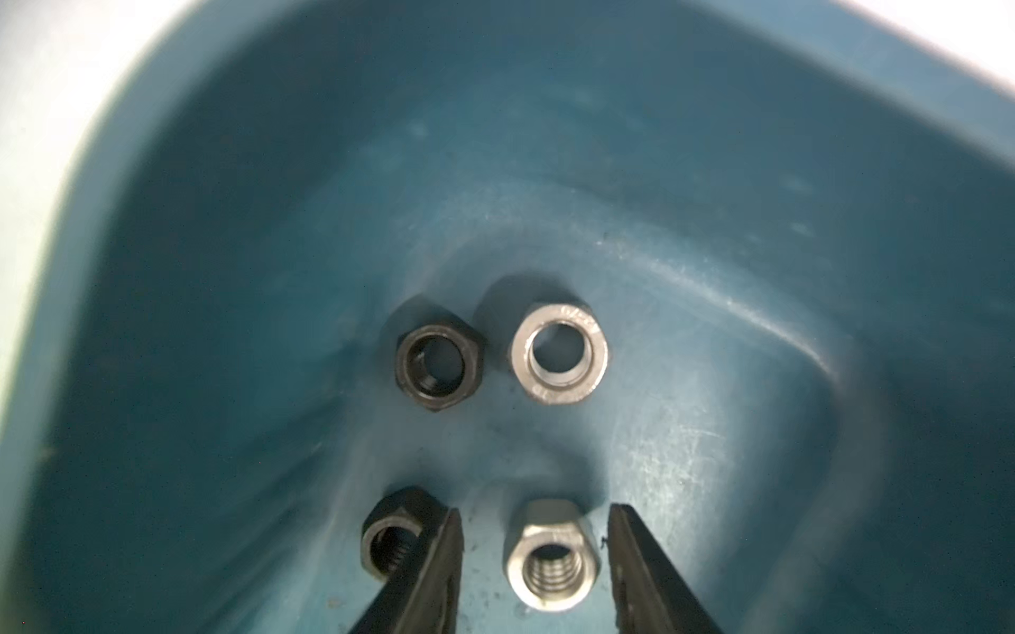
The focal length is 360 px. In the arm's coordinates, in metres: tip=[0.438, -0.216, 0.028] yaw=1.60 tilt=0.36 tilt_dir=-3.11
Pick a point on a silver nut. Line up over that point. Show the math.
Silver nut: pixel (548, 561)
Going straight down, the gripper lands at: (525, 520)
Error right in the picture: about 0.007 m
Error up in the picture: about -0.014 m
Picture right, in the arm's axes = (cos(yaw), sin(yaw)) = (cos(1.60), sin(1.60)) = (-0.029, 1.000)
Picture up, in the arm's axes = (-sin(yaw), cos(yaw)) = (-1.000, -0.029)
Move = error right * picture right + error up * picture up = 0.007 * (-0.029, 1.000) + (-0.014) * (-1.000, -0.029) = (0.014, 0.007) m
New position = tip + move = (0.438, -0.216) + (0.014, 0.007) = (0.452, -0.209) m
Distance to move = sqrt(0.014^2 + 0.007^2) = 0.016 m
Lined up to begin with (within 0.02 m)? 0.016 < 0.02, so yes
